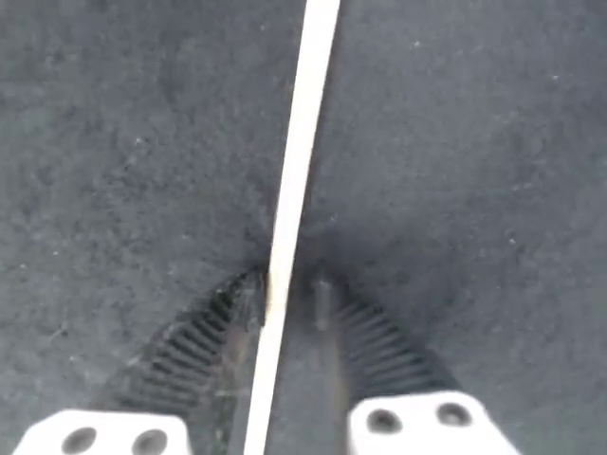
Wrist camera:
A string stretched from the spot at pixel 264,190 to the single chopstick @ 305,133 would measure 1.8 centimetres.
A string stretched from the spot at pixel 111,283 to the spot at pixel 229,238 would measure 3.6 centimetres.
A string stretched from the spot at pixel 289,245 to the spot at pixel 582,23 would measure 8.8 centimetres.
A string stretched from the spot at pixel 370,245 to the spot at pixel 54,432 would measure 8.0 centimetres.
The estimated depth of the spot at pixel 289,245 from the camera is 11.8 centimetres.
The single chopstick @ 305,133 has a depth from the camera of 10.7 centimetres.
The z-distance from the camera to the spot at pixel 229,238 is 11.6 centimetres.
The camera depth at the spot at pixel 582,23 is 9.8 centimetres.
